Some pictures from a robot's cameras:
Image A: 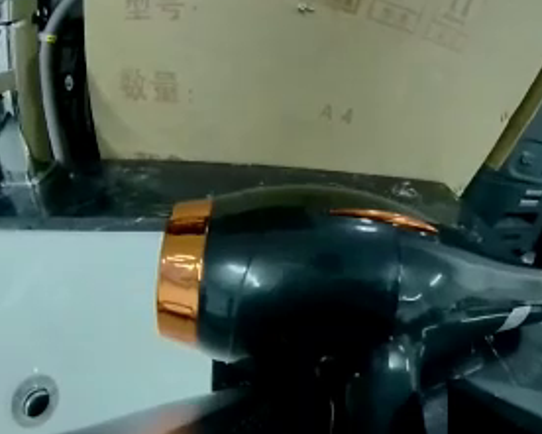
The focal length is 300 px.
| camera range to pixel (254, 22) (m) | 0.253 |
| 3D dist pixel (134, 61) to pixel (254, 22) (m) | 0.120 |
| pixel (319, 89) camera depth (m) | 0.292 |
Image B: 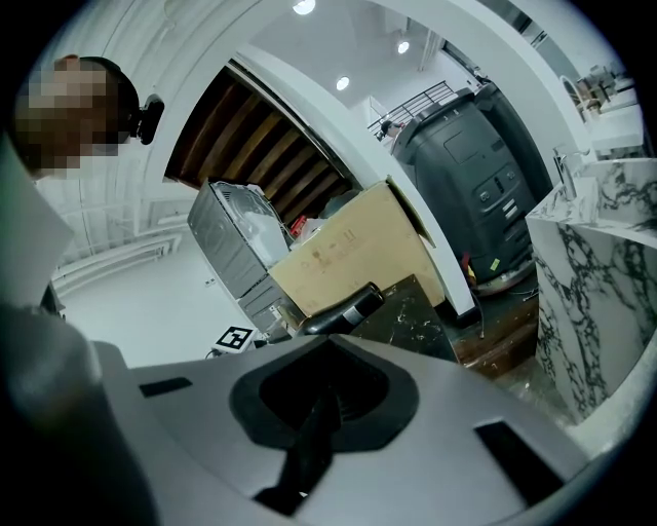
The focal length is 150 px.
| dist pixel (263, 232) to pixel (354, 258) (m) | 0.821 |
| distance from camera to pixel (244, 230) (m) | 0.963 |
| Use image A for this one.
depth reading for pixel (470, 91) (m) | 0.281 |
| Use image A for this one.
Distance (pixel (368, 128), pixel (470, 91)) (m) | 0.133 |
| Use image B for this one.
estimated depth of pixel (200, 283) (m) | 2.148 |
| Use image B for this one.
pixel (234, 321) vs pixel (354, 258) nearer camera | pixel (354, 258) |
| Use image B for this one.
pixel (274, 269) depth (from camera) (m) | 0.570 |
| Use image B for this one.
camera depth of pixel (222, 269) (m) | 1.073 |
